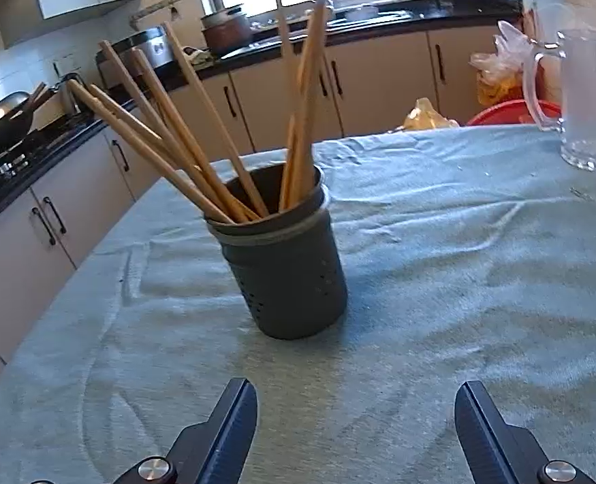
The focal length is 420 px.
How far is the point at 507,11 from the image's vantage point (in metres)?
1.116

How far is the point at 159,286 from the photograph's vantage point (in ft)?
1.303

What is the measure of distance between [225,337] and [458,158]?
32.5 centimetres

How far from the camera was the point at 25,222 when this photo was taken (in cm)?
98.4

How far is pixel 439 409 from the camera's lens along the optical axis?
0.691 feet

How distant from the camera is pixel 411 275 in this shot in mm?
311

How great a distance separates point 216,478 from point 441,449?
0.506 ft

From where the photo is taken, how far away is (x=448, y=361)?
23.7 centimetres

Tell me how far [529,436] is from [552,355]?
6.68 inches

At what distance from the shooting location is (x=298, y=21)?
1779 mm

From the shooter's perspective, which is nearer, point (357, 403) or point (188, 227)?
point (357, 403)

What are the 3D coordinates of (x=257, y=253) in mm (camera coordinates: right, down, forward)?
(-24, 7, 248)

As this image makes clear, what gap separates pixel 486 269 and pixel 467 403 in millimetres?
218

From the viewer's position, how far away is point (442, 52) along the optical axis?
4.116 ft

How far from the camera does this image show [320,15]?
0.256 meters

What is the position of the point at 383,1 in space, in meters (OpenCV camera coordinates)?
(0.353, -1.126, 1.678)

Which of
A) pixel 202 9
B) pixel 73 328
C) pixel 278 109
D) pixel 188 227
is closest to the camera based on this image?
pixel 73 328

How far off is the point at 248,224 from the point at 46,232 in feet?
3.553

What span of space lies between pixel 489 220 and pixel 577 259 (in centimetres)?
9.0

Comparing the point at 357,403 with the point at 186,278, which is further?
the point at 186,278

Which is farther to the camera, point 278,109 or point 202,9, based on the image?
point 202,9

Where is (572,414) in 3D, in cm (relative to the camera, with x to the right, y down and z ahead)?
(14.7, 9.3, 17.7)

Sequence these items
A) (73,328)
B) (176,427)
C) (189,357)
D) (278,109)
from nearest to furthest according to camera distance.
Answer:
(176,427) → (189,357) → (73,328) → (278,109)
